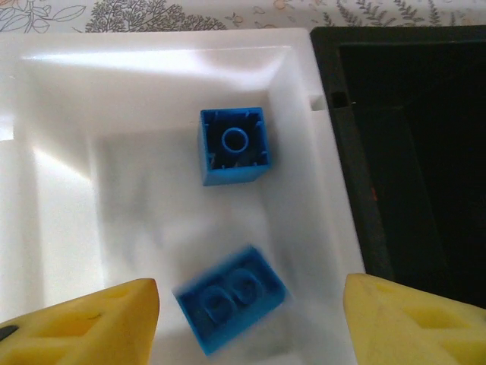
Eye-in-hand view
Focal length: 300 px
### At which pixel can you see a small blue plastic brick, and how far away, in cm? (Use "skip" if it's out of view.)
(231, 308), 14.8 cm

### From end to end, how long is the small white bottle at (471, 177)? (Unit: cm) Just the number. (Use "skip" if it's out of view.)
skip

